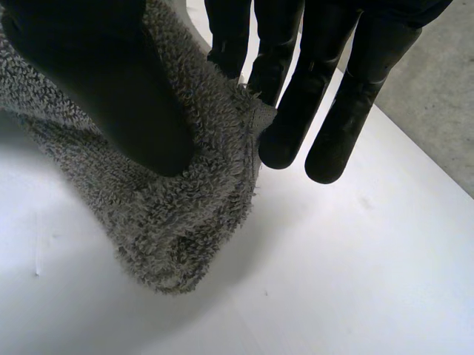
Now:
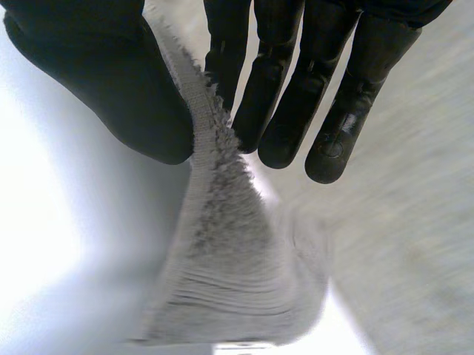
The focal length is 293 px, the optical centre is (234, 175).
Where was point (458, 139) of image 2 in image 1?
out of view
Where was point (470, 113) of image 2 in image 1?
out of view
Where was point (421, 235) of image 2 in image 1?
out of view
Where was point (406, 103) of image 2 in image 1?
out of view
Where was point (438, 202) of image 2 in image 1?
out of view
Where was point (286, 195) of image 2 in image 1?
[404, 127]
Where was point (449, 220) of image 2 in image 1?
out of view
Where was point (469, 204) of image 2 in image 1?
out of view
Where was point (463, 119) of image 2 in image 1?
out of view
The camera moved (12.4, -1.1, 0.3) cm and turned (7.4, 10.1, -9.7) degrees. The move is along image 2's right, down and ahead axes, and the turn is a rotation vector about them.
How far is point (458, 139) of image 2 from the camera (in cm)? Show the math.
Match in image 1: out of view, so can't triangulate
Estimated depth ≈ 45.1 cm
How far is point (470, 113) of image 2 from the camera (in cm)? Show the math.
Match in image 1: out of view, so can't triangulate
Estimated depth ≈ 44.4 cm
